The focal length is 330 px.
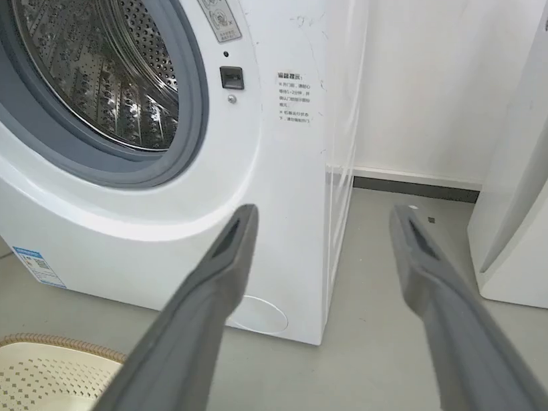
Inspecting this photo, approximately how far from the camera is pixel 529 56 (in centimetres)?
48.4

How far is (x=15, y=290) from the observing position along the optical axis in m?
0.785

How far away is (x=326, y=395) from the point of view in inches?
21.29

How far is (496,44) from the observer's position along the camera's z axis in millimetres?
636

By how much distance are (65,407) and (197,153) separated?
1.591 feet

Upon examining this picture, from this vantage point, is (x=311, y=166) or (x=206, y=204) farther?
(x=206, y=204)

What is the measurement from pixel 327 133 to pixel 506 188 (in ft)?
1.390

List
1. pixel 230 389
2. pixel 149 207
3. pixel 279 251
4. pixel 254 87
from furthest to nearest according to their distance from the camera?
1. pixel 230 389
2. pixel 149 207
3. pixel 279 251
4. pixel 254 87

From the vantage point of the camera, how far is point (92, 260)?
61.1 centimetres

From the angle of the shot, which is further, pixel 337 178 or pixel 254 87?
pixel 337 178

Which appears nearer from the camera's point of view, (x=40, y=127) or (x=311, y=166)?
(x=311, y=166)

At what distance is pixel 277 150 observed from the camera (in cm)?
34.4

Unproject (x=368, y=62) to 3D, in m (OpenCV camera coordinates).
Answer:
(0.225, -0.342, 0.753)

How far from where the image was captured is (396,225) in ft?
0.326

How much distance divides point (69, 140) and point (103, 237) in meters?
0.155

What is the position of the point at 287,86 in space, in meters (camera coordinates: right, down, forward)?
(0.013, -0.108, 0.298)

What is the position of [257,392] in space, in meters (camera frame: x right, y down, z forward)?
(-0.026, 0.309, 0.557)

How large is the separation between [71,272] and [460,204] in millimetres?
935

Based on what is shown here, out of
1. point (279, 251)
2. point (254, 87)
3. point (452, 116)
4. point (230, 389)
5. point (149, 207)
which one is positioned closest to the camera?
point (254, 87)

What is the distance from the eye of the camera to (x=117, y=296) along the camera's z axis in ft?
2.227

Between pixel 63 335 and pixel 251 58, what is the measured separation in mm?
654

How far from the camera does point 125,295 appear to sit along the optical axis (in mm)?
665

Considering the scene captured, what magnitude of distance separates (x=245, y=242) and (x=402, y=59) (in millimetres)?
778
